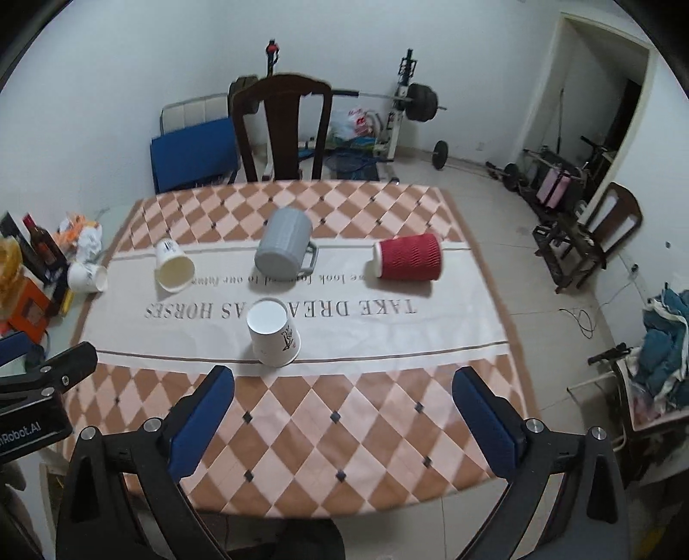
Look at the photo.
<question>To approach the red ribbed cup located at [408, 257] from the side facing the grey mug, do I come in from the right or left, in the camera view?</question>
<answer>left</answer>
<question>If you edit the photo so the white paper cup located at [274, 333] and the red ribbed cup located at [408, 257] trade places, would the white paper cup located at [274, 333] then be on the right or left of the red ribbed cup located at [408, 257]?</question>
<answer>right</answer>
